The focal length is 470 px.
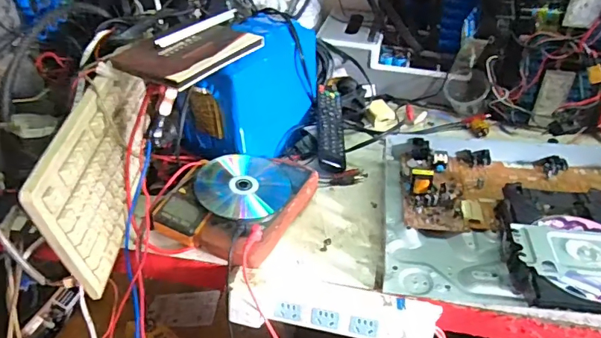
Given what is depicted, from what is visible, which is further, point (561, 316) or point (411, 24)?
point (411, 24)

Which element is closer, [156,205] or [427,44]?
[156,205]

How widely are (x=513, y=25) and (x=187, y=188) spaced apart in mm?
507

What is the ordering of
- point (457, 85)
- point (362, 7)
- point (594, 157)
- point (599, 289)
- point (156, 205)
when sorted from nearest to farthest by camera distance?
point (599, 289) → point (156, 205) → point (594, 157) → point (457, 85) → point (362, 7)

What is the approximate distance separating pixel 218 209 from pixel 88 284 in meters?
0.204

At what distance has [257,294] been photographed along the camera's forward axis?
0.520 meters

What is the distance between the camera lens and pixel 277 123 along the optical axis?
0.673 m

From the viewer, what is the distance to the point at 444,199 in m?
0.583

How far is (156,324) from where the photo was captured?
2.639 feet

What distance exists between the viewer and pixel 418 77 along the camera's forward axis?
31.19 inches

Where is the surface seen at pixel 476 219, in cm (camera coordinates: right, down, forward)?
(21.0, 6.1, 56.4)

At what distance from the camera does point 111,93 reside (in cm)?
57.5

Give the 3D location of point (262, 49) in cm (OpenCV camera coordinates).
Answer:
(-4.9, -15.1, 59.7)

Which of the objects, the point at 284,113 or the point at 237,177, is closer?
the point at 237,177

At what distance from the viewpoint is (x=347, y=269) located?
20.92 inches

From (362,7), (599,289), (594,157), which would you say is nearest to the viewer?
(599,289)

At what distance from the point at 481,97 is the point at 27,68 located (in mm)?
656

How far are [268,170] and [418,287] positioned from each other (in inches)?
9.18

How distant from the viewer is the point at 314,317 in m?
0.516

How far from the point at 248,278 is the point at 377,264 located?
0.476ft

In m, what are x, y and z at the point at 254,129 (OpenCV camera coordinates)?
(-0.061, -0.053, 0.626)

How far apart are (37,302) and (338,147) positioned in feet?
1.758

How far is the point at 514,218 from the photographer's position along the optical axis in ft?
1.746
